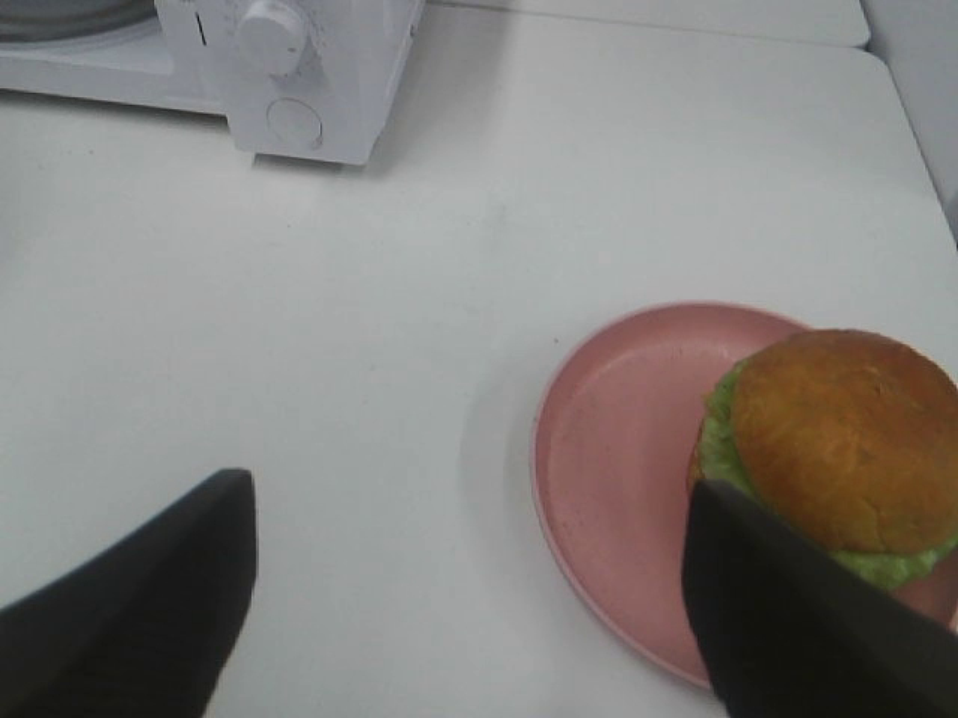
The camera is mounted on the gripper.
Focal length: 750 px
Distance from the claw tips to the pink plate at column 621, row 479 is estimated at 26.4 cm.
